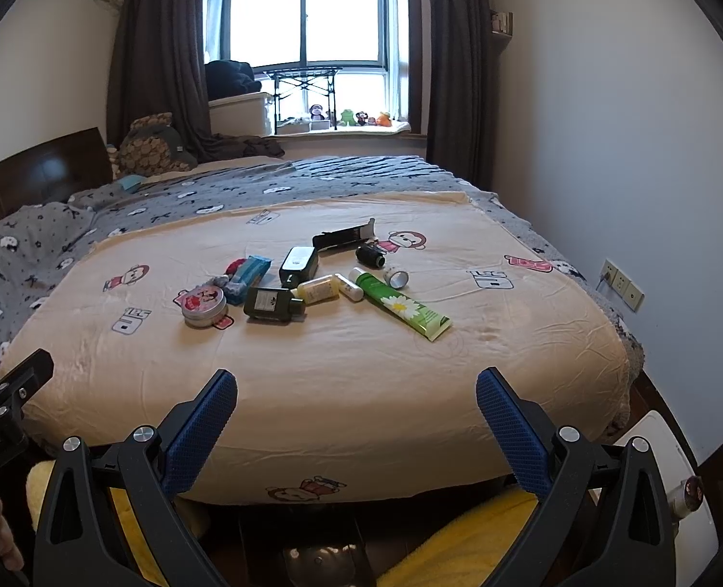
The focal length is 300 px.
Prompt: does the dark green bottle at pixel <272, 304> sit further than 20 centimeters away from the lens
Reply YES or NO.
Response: YES.

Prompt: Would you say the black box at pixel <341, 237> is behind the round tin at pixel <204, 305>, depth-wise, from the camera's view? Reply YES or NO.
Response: YES.

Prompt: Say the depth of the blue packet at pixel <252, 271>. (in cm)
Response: 43.6 centimeters.

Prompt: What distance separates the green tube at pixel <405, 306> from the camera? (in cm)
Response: 38.9 centimeters.

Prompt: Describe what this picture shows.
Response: Two blue-padded gripper jaws face a bed covered with a peach-coloured cloth, where small bottles, a tube and other items lie in a group, with a bright window and dark curtains behind.

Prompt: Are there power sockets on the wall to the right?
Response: Yes, there are.

